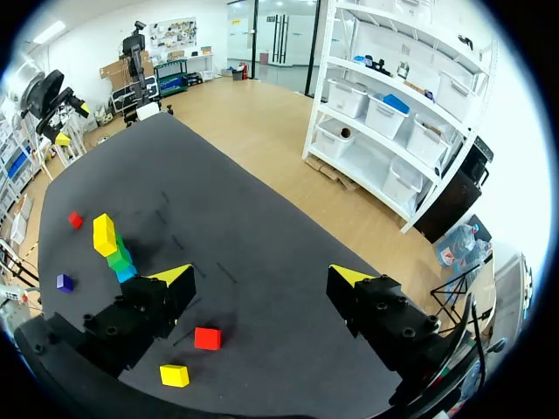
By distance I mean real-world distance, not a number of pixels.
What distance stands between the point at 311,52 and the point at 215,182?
310.8 cm

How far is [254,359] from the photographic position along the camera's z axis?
0.623ft

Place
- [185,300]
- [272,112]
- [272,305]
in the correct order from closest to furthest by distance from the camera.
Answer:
[185,300]
[272,305]
[272,112]

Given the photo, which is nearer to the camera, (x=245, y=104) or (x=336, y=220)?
(x=336, y=220)

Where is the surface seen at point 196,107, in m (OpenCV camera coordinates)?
(-1.026, -1.390, 2.293)

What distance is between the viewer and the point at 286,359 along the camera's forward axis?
191 millimetres

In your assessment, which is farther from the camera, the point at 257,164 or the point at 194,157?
the point at 257,164

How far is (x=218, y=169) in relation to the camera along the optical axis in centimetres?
42.7

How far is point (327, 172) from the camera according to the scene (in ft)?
4.93

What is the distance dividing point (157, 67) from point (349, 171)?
3.55 m

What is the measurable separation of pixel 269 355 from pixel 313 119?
149.2 cm

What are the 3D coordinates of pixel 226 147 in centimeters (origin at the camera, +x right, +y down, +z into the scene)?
(-39.3, -54.0, 169.3)

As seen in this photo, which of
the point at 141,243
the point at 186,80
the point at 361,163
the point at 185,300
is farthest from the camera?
the point at 186,80

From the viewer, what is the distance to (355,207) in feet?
4.33

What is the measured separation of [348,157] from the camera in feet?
4.77

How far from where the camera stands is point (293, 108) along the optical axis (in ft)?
7.89

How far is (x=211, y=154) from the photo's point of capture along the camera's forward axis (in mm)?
465

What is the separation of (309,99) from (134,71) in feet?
8.96

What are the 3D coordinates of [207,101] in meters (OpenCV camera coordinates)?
(-0.930, -1.573, 2.445)

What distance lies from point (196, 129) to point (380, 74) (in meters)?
1.88

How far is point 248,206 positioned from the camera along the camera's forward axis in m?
0.36

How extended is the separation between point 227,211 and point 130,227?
0.22 meters

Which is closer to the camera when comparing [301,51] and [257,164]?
[257,164]
